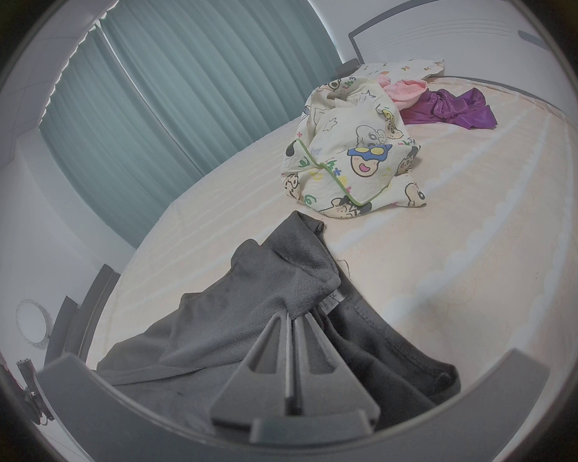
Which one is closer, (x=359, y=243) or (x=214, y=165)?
(x=359, y=243)

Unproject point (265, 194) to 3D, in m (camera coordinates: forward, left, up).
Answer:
(0.304, 0.046, 0.071)

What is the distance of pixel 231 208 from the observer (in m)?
0.347

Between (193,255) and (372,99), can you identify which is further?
(193,255)

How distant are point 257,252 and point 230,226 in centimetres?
14.4

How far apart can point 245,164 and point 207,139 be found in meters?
1.035

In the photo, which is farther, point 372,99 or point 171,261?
point 171,261

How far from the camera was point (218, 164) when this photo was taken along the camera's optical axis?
1.416 metres

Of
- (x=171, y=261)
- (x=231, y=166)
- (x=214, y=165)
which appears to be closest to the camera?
(x=171, y=261)

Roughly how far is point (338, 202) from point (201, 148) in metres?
1.610

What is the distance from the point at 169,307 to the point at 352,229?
0.975ft

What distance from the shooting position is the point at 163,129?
1085 mm

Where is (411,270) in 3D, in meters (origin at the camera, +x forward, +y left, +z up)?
(0.102, -0.093, -0.030)

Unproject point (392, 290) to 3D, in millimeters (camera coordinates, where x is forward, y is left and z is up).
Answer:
(101, -76, -43)

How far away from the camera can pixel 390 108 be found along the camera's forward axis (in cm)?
15.5

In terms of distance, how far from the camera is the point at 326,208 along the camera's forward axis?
0.174m

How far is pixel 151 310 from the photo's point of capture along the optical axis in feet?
0.762

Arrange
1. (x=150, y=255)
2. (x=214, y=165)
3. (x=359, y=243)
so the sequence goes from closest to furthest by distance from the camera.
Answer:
(x=359, y=243)
(x=150, y=255)
(x=214, y=165)

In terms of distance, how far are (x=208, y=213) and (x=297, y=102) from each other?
56.14 inches

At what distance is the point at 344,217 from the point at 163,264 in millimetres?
433

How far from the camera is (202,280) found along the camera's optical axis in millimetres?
216

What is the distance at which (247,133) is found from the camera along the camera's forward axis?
130.6 cm

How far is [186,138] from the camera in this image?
1199mm
